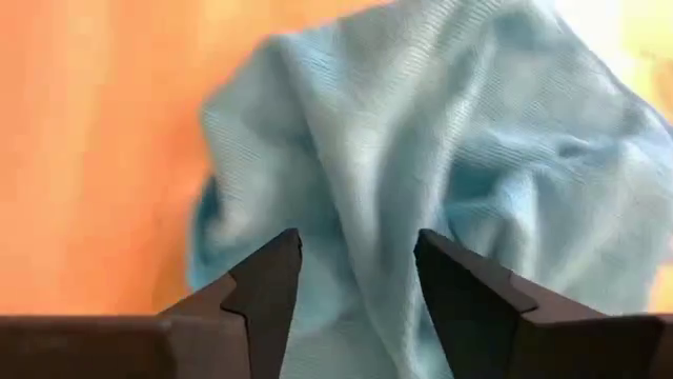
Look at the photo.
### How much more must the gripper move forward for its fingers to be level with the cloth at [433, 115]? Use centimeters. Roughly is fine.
5 centimeters

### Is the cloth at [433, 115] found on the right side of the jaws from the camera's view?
Yes

